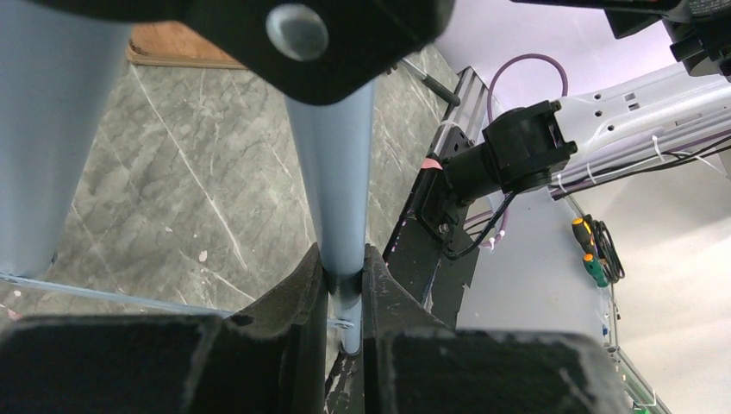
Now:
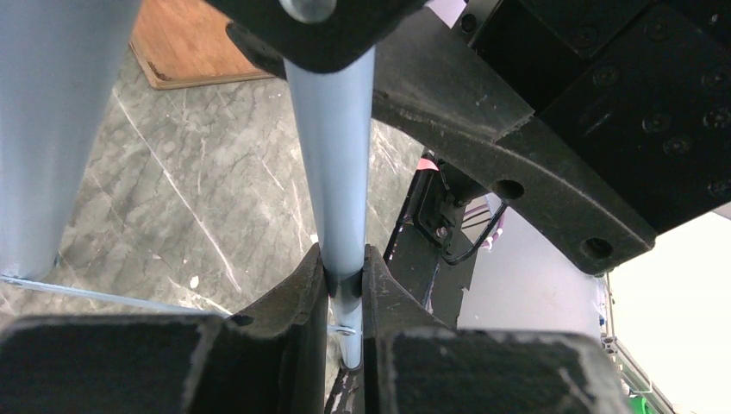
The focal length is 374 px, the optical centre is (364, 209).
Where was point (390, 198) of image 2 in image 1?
[394, 193]
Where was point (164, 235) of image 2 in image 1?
[176, 209]
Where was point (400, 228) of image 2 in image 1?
[403, 223]
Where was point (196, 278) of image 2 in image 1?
[204, 252]
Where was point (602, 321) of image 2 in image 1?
[605, 331]
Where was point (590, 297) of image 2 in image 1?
[593, 303]
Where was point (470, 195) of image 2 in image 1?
[473, 195]
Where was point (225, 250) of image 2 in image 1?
[233, 228]
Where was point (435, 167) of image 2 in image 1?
[439, 166]
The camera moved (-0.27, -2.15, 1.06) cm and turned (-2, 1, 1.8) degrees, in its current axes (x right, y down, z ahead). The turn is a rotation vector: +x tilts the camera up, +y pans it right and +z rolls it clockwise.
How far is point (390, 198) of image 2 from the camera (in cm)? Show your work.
Same point in image 1: (394, 193)
Lens distortion: small
With the camera's turn undone = (394, 193) rotated by (2, -1, -1.8) degrees = (387, 179)
Parallax in y = 179 - 198 = -19 px
Pixels from centre = 179 - 209 = -30 px
Depth = (focal length × move down - pixels from centre × move ahead) / parallax = (374 × (-2.15) - (-30) × 1.06) / (-19) = (-804.1 - (-31.8)) / (-19) = -772.3 / (-19) = 40.6 cm
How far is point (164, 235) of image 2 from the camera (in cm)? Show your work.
Same point in image 1: (176, 209)
Lens distortion: small
With the camera's turn undone = (176, 209) rotated by (2, -1, -1.8) degrees = (168, 202)
Parallax in y = 202 - 235 = -33 px
Pixels from centre = 202 - 209 = -7 px
Depth = (focal length × move down - pixels from centre × move ahead) / parallax = (374 × (-2.15) - (-7) × 1.06) / (-33) = (-804.1 - (-7.42)) / (-33) = -796.68 / (-33) = 24.1 cm
